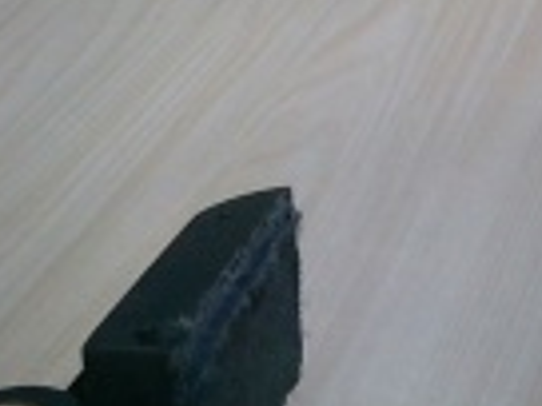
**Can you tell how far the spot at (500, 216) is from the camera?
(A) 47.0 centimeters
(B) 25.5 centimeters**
(B) 25.5 centimeters

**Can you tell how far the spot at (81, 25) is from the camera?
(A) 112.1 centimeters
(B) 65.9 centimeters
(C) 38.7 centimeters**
(C) 38.7 centimeters

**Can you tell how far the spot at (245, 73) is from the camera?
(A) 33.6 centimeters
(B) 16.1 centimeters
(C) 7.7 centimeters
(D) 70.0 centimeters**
(A) 33.6 centimeters

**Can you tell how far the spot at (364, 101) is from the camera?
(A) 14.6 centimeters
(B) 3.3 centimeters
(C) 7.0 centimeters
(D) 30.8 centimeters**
(D) 30.8 centimeters

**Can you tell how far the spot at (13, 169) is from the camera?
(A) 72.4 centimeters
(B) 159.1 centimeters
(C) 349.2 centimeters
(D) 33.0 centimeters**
(D) 33.0 centimeters

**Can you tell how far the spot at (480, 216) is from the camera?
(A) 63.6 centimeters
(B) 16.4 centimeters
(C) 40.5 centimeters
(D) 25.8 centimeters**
(D) 25.8 centimeters

